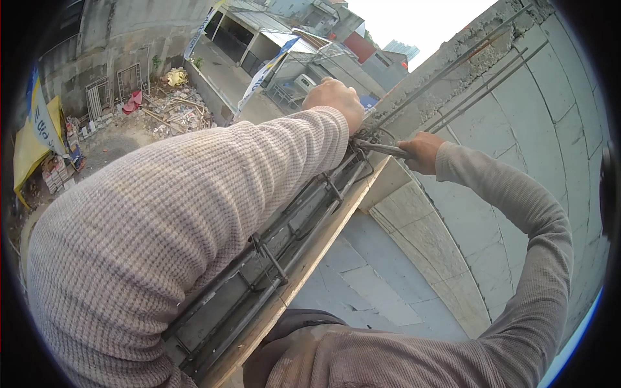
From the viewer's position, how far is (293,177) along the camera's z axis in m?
0.15

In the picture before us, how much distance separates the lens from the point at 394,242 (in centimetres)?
67.4

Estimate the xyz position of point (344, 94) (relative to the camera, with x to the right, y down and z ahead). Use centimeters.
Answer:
(4.0, -12.1, 22.6)

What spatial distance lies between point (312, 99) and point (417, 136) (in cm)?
24.6

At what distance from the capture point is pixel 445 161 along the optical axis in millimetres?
309

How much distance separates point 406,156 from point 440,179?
0.290 feet

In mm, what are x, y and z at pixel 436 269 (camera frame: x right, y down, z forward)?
(492, 309, 636)

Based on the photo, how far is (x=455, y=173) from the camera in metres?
0.30

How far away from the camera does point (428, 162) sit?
33.9cm

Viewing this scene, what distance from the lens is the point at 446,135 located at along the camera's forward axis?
0.50 m

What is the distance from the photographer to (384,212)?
62.5 centimetres

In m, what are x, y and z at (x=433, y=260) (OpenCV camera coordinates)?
(0.461, 0.260, 0.620)

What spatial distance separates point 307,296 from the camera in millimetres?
1243

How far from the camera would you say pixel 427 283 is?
2.278 ft
